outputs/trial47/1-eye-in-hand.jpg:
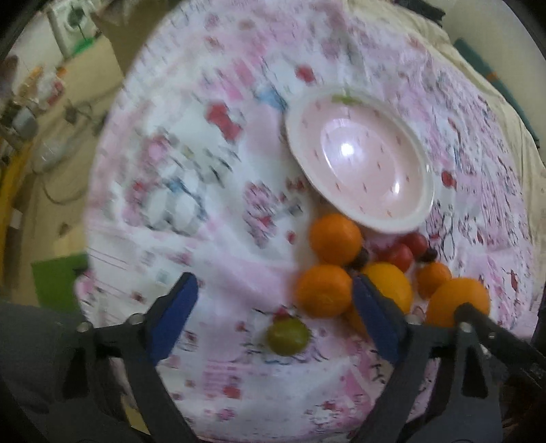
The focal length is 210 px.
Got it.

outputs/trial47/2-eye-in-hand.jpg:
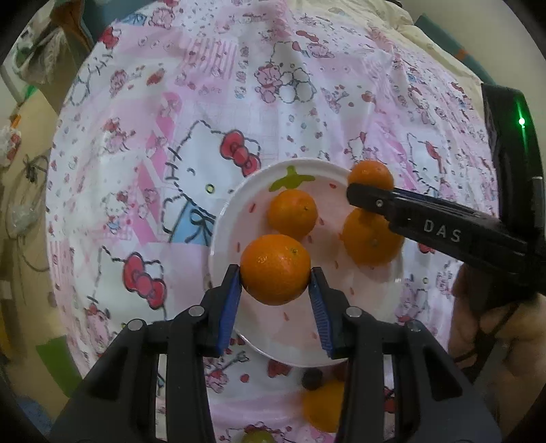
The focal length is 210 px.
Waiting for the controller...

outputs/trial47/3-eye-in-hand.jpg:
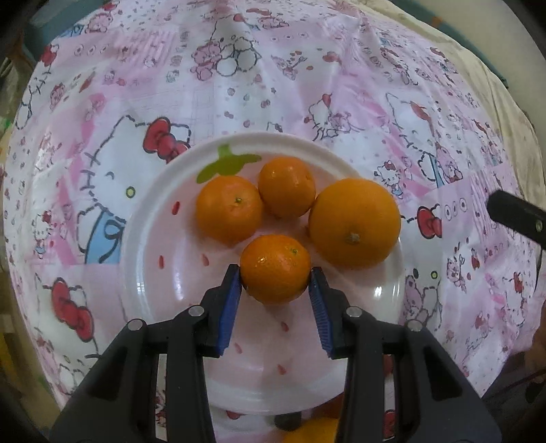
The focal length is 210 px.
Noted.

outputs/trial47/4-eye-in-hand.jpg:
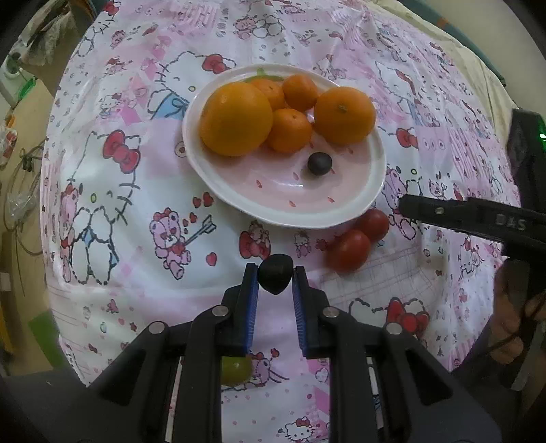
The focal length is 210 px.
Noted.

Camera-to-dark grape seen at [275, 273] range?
I'd estimate 11.1 cm.
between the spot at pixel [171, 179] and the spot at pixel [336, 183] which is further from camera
My answer is the spot at pixel [336, 183].
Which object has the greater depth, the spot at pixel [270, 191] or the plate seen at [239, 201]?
The spot at pixel [270, 191] is the more distant one.
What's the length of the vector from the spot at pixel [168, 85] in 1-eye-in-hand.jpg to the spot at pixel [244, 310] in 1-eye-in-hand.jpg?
Best guess: 25.0 cm.
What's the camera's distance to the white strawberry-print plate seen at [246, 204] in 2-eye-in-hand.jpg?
Roughly 18.5 cm from the viewpoint.
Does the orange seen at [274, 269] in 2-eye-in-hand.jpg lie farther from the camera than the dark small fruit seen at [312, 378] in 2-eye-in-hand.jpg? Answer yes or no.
no
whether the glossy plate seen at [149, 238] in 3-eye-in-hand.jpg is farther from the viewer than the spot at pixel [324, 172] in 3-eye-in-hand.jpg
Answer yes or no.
no
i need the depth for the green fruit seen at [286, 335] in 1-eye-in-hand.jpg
I'd estimate 13.0 cm.
